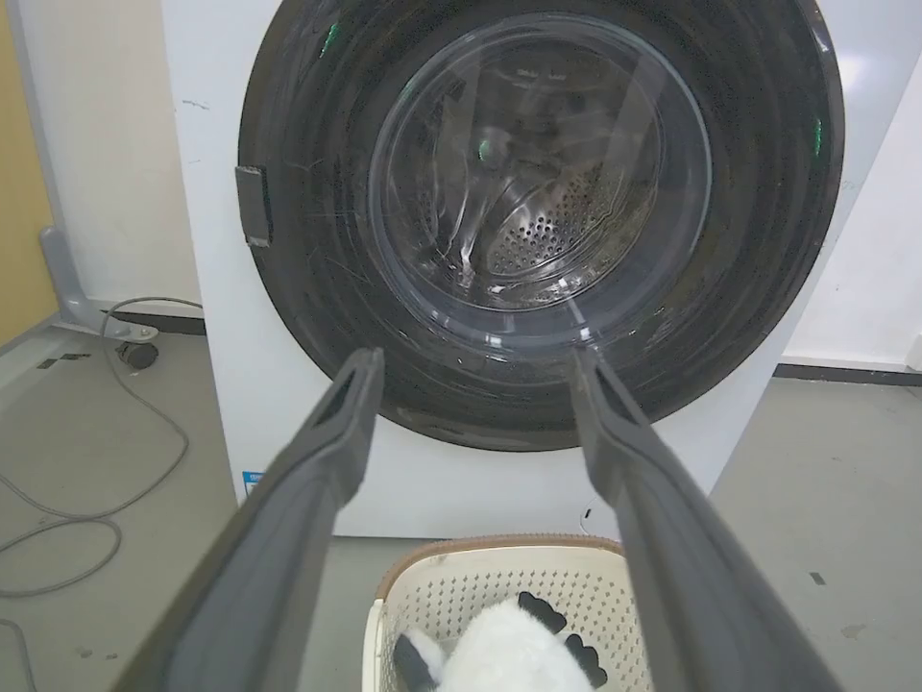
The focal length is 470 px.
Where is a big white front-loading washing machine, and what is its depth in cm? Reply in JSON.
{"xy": [508, 181], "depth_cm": 46.2}
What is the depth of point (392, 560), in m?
0.62
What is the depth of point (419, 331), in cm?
47.7
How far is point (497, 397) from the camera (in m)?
0.49
